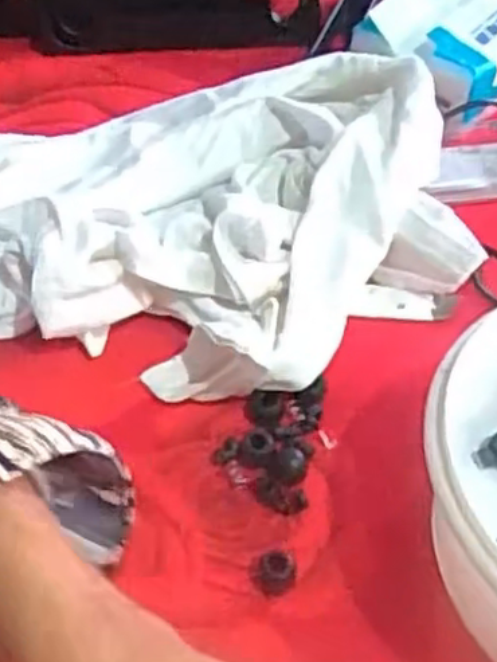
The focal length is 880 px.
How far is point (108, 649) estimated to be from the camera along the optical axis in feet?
0.832

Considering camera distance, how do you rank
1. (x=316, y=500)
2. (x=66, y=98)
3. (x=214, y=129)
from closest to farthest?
1. (x=316, y=500)
2. (x=214, y=129)
3. (x=66, y=98)

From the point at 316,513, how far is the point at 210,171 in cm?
19.9

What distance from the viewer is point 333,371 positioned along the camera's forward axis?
0.417m

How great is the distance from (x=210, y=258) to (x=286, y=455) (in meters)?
0.101

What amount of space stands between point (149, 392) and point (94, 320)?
0.042 meters

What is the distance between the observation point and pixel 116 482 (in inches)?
13.82

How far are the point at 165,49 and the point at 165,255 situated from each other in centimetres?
25.4

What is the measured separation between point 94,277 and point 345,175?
135 millimetres

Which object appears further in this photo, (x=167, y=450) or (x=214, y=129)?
(x=214, y=129)

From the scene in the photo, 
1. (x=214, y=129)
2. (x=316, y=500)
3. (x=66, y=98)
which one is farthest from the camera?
(x=66, y=98)

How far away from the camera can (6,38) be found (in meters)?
0.616

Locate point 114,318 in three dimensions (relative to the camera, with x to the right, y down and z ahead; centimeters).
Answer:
(-6.4, -0.6, 41.8)

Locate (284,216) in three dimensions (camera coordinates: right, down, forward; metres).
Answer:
(0.018, -0.058, 0.436)

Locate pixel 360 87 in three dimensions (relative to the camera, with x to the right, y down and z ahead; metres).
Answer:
(0.066, -0.143, 0.505)

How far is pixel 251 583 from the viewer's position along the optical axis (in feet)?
1.170

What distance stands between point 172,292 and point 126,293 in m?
0.024

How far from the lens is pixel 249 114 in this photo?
49.7 centimetres

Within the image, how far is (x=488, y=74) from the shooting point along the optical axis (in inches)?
20.28

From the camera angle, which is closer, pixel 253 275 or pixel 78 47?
pixel 253 275

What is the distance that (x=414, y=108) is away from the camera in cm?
46.7

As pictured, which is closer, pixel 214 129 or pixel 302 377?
pixel 302 377

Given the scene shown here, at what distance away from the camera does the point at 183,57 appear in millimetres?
605
